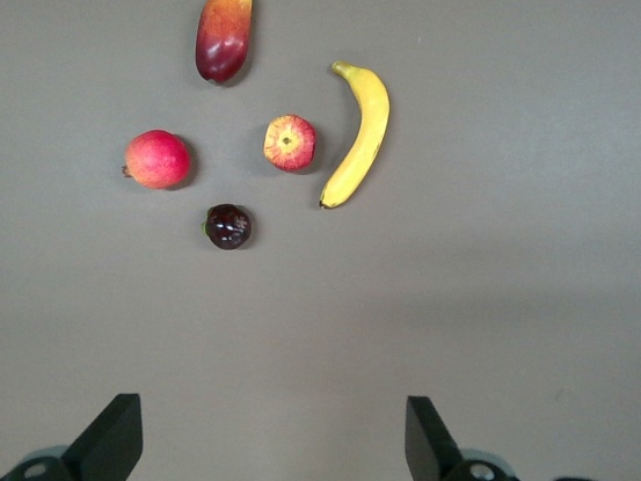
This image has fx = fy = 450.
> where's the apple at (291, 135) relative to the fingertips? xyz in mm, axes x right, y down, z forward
[-2, -202, 386]
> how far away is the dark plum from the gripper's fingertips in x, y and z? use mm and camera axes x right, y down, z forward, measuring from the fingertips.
[-86, -92, 416]
